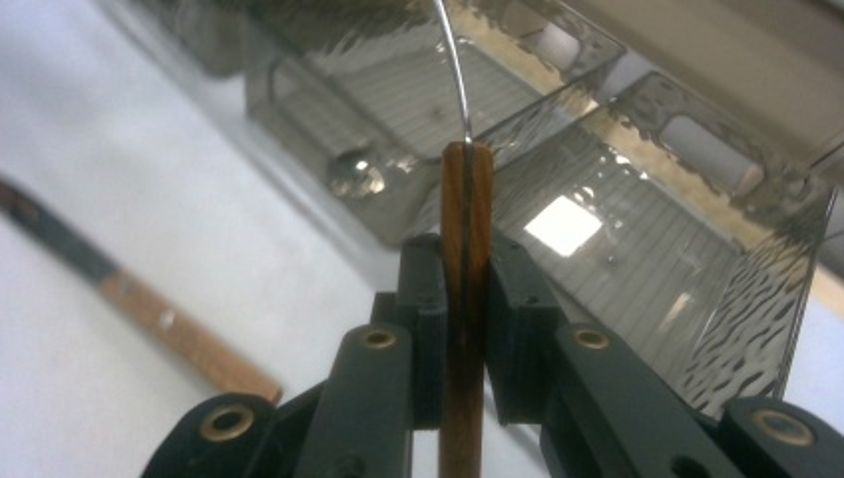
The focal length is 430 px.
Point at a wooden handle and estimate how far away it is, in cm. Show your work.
Location: (229, 373)
Edges: (181, 352), (200, 327)
Apparent size = √((200 - 181)² + (352 - 327)²) = 31 px
True size ≈ 1.4 cm
Depth = focal length × true size / apparent size = 430 × 1.4 / 31 = 19.4 cm
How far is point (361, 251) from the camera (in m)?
0.257
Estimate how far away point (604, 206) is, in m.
0.346
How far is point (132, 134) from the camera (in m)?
0.260
